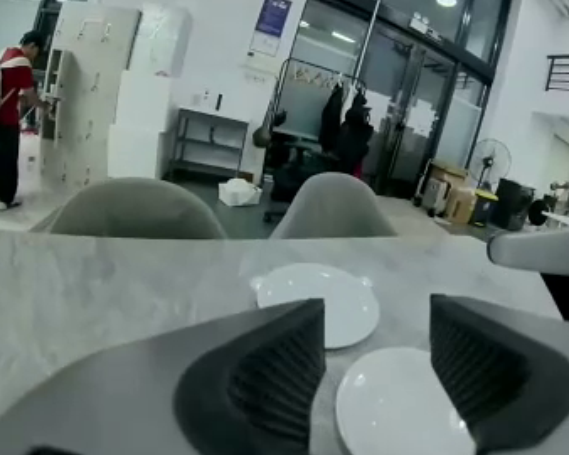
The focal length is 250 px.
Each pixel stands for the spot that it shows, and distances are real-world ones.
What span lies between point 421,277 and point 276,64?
285.3cm

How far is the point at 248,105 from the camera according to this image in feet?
8.801

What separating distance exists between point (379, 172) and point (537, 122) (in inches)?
147.22

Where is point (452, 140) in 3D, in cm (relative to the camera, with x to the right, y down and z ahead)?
(275.5, -141.9, 344.3)

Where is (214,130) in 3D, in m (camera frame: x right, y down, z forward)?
(-0.777, -0.985, 2.665)

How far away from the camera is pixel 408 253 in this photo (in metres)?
0.498

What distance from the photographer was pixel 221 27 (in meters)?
2.291

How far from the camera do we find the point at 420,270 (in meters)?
0.441

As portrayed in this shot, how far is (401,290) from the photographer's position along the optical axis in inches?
14.98

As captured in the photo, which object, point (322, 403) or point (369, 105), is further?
point (369, 105)

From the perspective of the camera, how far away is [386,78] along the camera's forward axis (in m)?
2.947

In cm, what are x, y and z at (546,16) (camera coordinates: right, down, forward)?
(483.5, -410.7, 206.7)

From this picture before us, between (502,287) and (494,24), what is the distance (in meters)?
5.368

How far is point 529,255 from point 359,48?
3617mm

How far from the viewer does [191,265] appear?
37.6cm

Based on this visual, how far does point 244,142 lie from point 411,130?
2429 millimetres

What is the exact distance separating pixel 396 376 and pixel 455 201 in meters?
3.575

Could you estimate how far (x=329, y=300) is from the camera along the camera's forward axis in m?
0.344

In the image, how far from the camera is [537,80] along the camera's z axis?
8.784ft

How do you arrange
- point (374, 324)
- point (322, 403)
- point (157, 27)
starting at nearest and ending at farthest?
point (322, 403), point (374, 324), point (157, 27)

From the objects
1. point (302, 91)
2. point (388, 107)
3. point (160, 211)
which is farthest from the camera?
point (388, 107)

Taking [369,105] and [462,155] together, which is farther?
[462,155]

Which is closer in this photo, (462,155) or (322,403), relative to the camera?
(322,403)
